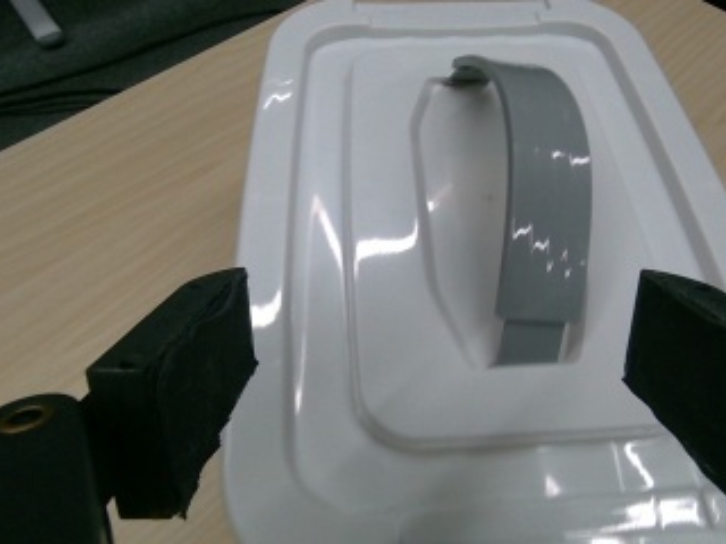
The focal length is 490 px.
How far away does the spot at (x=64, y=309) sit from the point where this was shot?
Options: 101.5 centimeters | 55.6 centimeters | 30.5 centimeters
30.5 centimeters
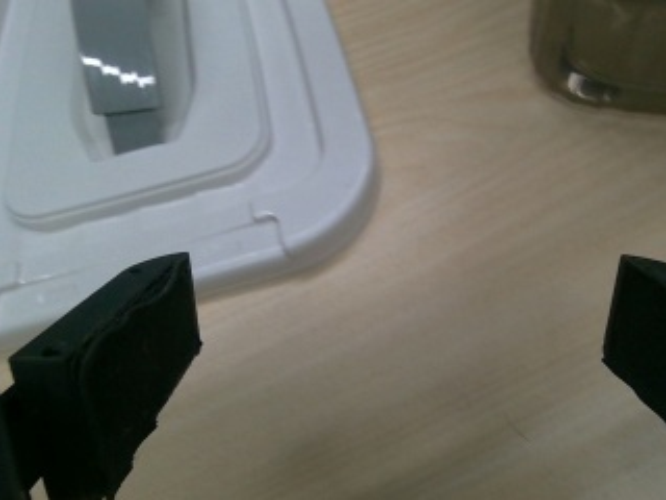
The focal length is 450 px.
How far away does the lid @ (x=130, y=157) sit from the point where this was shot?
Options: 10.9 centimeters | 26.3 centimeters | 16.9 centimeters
16.9 centimeters
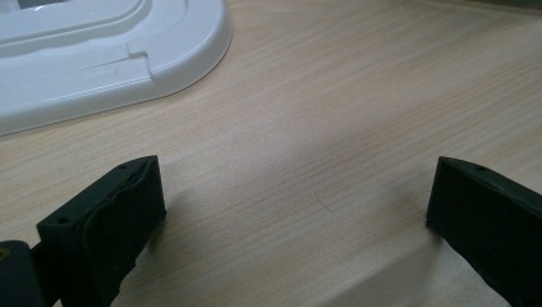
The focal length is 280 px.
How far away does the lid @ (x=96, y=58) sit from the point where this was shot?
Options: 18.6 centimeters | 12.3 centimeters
12.3 centimeters
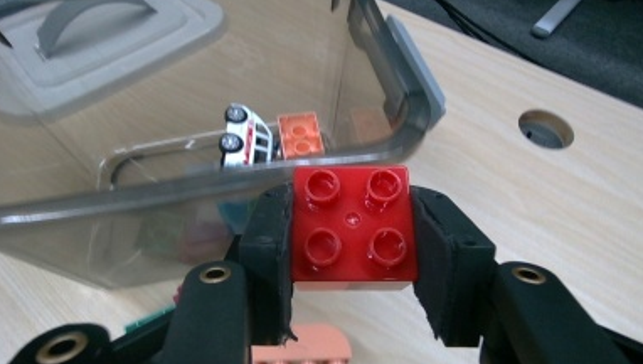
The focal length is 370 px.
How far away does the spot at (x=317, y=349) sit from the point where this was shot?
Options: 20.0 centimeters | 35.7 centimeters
20.0 centimeters
